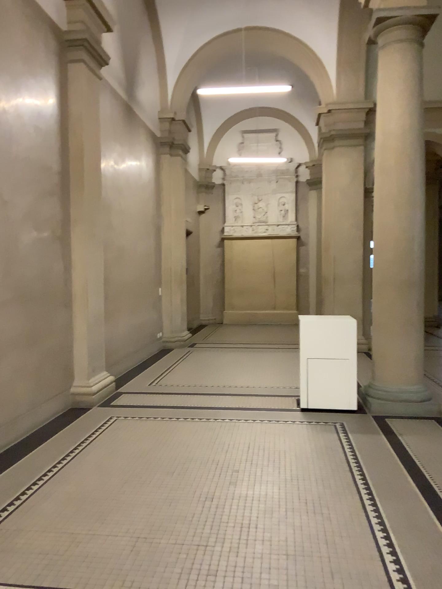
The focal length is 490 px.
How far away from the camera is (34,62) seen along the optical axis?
15.4 feet

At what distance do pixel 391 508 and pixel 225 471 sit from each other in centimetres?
120

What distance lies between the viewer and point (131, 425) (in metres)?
4.76

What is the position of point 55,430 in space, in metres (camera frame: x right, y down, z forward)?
(-1.59, 1.31, 4.64)

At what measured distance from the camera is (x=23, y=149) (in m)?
4.55

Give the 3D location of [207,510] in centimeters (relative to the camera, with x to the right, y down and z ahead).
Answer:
(-9, 137, 307)

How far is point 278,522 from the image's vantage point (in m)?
2.92

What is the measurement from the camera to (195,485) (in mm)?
3434

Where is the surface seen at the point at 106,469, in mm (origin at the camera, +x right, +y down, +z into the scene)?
(-884, 1346, 3715)

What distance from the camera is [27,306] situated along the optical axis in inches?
183

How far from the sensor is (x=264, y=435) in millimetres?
4492

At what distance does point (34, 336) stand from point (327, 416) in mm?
3032

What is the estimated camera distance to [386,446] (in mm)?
4098

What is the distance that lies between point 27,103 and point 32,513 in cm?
357

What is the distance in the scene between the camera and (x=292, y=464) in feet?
12.4

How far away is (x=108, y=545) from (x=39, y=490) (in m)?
0.93
